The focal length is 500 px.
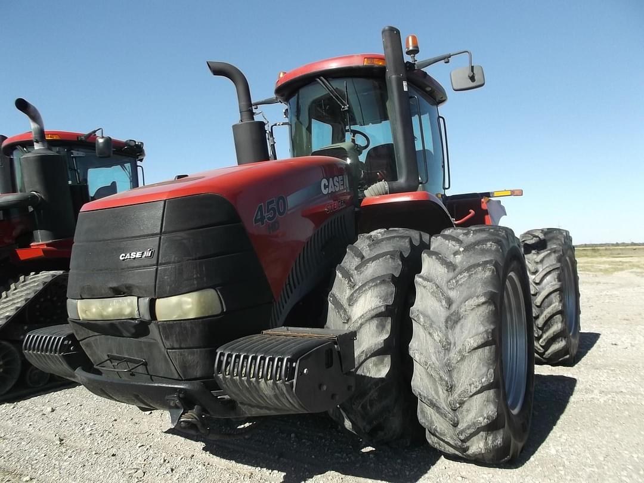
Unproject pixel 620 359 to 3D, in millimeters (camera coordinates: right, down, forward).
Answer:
(2732, 1083, 4582)

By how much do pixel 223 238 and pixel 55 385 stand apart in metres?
3.72

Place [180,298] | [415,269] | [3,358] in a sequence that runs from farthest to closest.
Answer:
1. [3,358]
2. [415,269]
3. [180,298]

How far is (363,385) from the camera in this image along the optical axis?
7.82 feet

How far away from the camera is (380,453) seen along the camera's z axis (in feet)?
8.82

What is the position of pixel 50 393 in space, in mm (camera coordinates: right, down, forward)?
(-2535, 1416, 4672)

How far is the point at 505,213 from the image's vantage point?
594 cm

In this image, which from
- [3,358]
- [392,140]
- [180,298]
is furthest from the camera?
[3,358]

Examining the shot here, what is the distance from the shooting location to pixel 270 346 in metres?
2.09

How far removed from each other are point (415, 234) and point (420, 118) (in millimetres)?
1765

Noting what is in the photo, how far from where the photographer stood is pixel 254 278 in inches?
89.7

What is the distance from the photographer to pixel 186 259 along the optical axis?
214 cm

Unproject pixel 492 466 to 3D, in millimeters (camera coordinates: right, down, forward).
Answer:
(844, 1115, 2480)

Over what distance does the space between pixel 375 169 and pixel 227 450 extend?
7.32 ft

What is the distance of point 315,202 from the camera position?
2.81 m

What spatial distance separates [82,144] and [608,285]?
34.2ft

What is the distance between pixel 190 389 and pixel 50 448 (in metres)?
1.71

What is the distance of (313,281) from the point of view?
111 inches

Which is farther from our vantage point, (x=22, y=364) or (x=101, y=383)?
(x=22, y=364)

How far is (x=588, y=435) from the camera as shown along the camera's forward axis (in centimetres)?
284

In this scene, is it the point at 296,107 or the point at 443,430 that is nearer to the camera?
the point at 443,430

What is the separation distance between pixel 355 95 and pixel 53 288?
10.8ft
